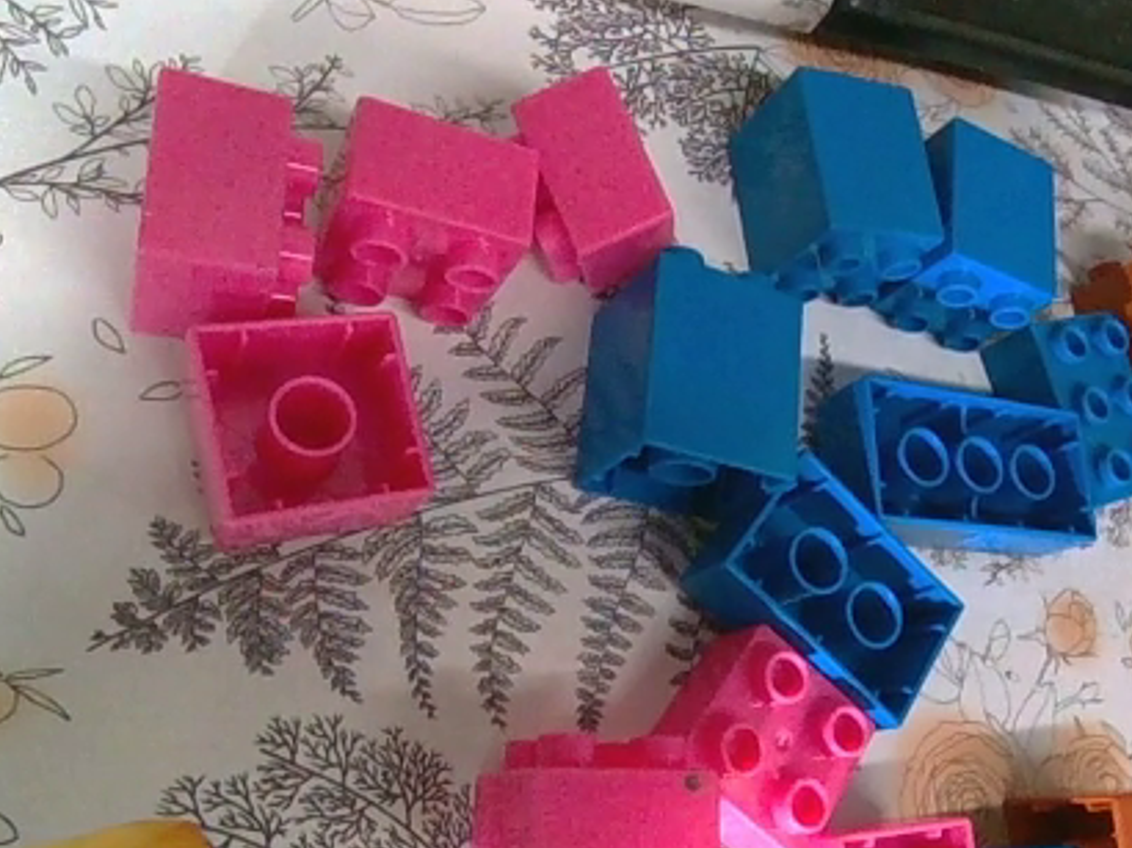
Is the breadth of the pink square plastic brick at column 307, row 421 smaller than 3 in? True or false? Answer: true
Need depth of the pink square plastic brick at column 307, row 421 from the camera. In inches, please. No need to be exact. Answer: 7 in
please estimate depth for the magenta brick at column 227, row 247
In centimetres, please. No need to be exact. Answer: 16 cm
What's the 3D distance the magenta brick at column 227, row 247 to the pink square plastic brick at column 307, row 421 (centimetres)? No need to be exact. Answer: 3 cm
